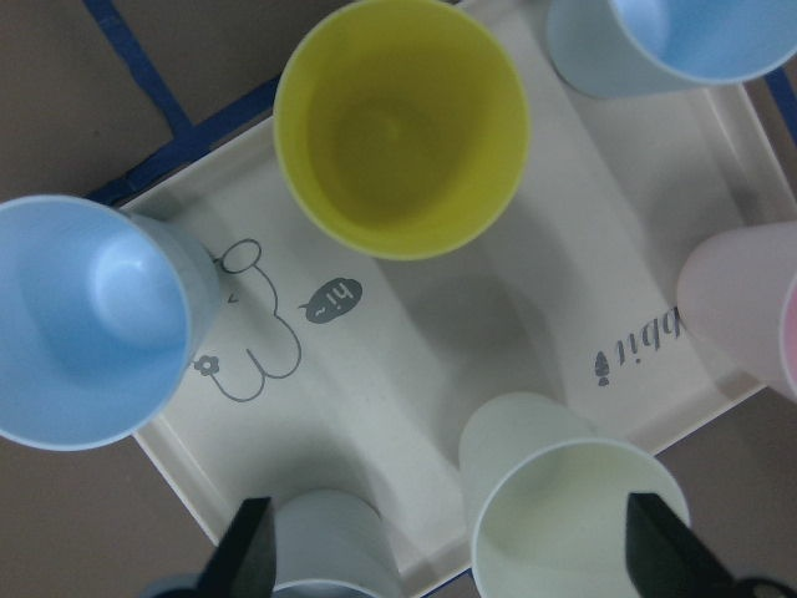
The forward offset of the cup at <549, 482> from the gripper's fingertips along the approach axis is 107 mm.
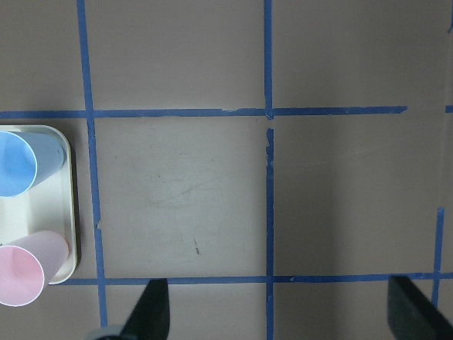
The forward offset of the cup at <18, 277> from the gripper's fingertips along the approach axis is 287 mm.
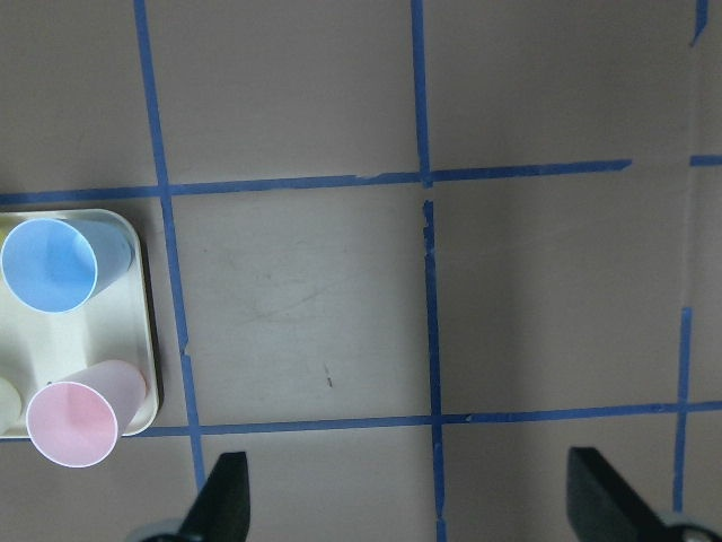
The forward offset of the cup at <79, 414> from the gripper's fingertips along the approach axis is 308 mm.
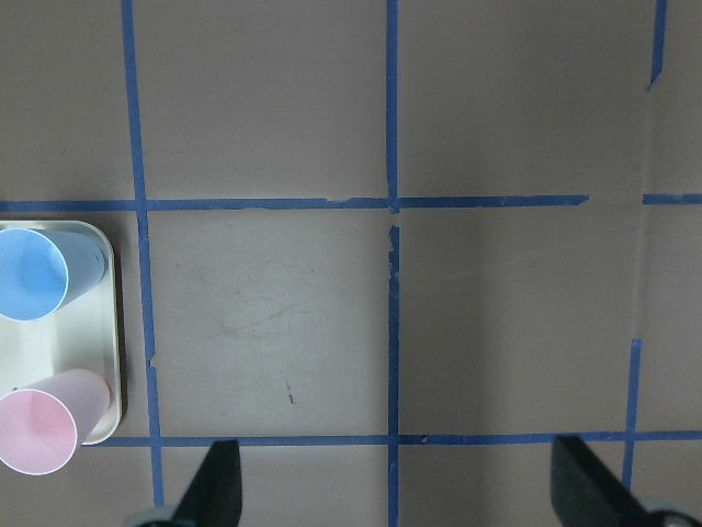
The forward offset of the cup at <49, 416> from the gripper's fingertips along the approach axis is 307 mm.
